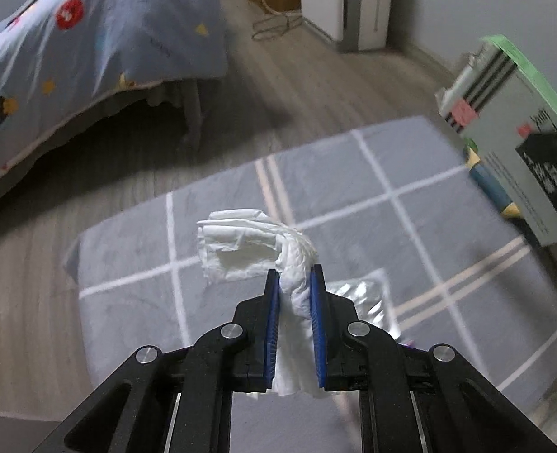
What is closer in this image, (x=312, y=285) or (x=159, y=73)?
(x=312, y=285)

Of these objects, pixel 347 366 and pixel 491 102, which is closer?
pixel 347 366

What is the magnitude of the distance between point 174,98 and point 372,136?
1.702ft

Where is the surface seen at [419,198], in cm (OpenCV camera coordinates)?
(15.7, -2.9, 28.2)

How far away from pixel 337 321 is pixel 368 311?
168mm

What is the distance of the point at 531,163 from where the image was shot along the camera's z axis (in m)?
0.11

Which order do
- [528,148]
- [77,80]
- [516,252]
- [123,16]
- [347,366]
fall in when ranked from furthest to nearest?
[77,80], [123,16], [516,252], [528,148], [347,366]

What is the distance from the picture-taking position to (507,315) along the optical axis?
0.20 metres

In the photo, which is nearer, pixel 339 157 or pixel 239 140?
pixel 339 157

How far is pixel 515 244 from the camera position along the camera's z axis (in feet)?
0.76

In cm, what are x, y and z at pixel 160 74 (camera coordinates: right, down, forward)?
(-26.1, -32.0, 49.5)

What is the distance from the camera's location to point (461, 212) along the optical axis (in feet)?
0.87

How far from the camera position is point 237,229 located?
5.05 inches

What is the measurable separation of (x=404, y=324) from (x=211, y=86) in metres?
0.73

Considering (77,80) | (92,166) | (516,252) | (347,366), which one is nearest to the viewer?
(347,366)

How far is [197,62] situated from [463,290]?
63.8 cm

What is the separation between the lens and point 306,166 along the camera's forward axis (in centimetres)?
32.0

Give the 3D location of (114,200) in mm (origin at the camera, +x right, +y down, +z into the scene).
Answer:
(-428, -60, 631)

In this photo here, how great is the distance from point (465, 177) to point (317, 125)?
0.47 m

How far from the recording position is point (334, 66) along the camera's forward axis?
0.84 m

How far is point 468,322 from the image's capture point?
21.1 centimetres

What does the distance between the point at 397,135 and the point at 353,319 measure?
12.47 inches

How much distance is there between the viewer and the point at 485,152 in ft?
0.45
